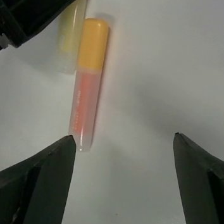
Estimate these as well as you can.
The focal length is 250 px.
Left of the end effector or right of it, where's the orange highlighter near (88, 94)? left
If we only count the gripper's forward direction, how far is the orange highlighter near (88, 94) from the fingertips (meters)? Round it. 0.07
